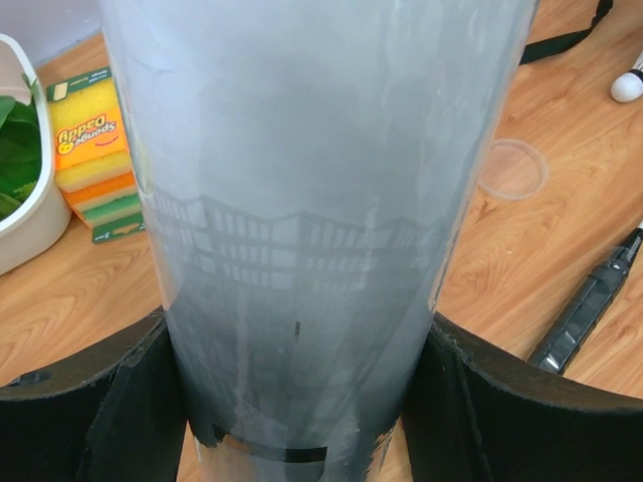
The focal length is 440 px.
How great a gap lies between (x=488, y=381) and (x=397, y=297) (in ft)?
0.069

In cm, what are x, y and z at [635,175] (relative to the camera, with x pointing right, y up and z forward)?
(28.7, 6.0, 40.8)

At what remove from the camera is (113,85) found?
42.1 centimetres

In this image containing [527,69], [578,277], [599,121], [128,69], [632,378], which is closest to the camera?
[128,69]

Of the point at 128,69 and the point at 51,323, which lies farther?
the point at 51,323

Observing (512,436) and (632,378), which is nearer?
(512,436)

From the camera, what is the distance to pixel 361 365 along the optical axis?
84 mm

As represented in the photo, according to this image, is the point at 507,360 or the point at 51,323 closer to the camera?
the point at 507,360

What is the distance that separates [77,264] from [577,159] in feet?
1.612

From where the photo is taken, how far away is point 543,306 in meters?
0.363

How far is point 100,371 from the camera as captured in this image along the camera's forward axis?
75 millimetres

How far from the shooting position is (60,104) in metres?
0.414

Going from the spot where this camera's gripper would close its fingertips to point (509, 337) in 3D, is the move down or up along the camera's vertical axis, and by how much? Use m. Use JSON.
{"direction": "down", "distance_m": 0.059}

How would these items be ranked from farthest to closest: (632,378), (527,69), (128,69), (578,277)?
(527,69)
(578,277)
(632,378)
(128,69)

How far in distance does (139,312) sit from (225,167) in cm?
36.9

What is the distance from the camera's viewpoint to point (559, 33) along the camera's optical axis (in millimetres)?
489

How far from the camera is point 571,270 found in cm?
37.5

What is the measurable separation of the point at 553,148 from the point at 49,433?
0.468 meters

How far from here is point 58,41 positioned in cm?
55.4

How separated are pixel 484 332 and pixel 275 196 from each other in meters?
0.337

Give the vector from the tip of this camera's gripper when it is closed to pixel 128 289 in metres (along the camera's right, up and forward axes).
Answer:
(-0.173, -0.027, 0.249)

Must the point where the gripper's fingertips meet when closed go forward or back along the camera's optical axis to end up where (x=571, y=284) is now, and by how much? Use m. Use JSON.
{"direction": "forward", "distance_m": 0.221}

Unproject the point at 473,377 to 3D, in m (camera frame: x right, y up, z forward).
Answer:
(0.028, -0.025, 0.080)

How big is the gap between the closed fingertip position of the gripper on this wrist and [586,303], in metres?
0.287

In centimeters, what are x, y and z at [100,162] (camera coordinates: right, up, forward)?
(-20.1, 7.2, 38.4)

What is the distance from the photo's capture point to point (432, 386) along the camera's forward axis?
10.1 centimetres

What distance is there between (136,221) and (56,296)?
10.3 centimetres
